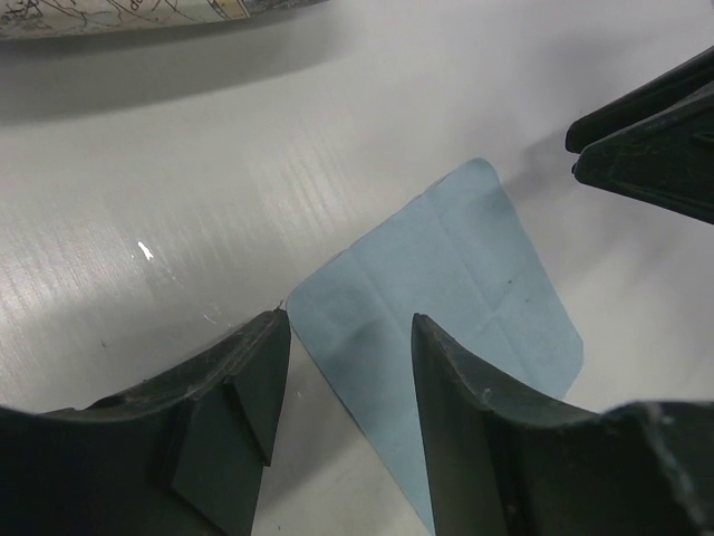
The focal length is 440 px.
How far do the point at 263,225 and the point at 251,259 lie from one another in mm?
14

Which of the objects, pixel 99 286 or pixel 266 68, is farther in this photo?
pixel 266 68

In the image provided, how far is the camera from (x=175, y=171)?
14.5 cm

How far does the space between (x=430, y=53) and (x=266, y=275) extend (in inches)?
5.49

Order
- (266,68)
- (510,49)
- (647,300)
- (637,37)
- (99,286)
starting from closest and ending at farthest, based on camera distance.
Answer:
(99,286) → (266,68) → (510,49) → (647,300) → (637,37)

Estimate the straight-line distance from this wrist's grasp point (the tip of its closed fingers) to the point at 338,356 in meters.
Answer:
0.026

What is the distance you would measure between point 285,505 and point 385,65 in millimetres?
185

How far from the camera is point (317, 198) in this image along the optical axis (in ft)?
0.565

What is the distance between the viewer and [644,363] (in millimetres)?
285

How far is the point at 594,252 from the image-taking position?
26.8 centimetres

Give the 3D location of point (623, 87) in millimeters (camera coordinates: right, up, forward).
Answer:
(187, 132, 309)

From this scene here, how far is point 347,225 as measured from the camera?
0.178 metres

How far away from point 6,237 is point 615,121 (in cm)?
23.7

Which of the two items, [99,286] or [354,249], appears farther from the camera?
[354,249]

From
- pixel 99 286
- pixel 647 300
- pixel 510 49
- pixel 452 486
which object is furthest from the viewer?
pixel 647 300

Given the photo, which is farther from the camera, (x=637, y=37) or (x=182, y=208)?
(x=637, y=37)

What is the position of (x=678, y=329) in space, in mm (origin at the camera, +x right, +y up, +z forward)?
(231, -42, 314)

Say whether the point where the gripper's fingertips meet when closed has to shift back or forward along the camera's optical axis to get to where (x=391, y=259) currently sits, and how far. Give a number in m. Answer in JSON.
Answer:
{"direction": "forward", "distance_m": 0.037}

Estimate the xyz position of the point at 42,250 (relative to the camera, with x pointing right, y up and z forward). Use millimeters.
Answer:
(-91, 6, 124)

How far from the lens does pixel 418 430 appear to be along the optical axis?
0.185m

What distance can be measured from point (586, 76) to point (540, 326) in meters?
0.174

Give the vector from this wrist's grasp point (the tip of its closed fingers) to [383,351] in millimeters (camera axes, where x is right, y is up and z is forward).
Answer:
(13, -16, 30)

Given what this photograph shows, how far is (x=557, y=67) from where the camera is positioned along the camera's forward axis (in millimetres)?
268

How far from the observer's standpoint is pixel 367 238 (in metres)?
0.182

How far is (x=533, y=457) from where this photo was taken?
48 mm

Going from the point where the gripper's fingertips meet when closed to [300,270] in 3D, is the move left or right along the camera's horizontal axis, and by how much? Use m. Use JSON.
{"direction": "left", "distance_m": 0.018}

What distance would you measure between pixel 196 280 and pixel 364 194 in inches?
3.01
